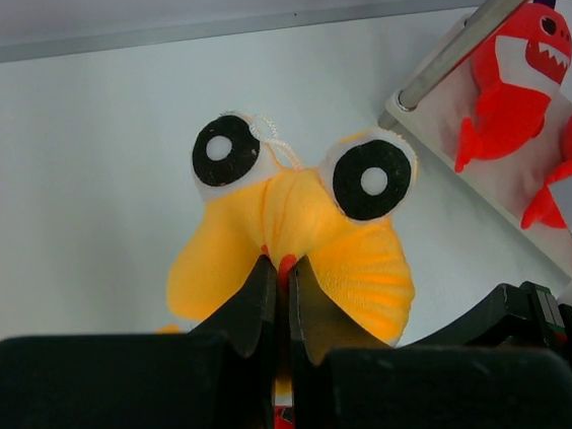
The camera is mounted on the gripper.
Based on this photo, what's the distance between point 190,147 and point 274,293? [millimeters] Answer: about 431 millimeters
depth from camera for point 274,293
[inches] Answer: about 4.1 inches
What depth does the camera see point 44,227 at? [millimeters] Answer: about 451 millimeters
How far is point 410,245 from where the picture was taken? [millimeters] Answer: about 531 millimeters
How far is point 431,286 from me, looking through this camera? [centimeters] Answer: about 52.6 centimeters
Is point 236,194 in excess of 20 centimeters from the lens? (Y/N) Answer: N
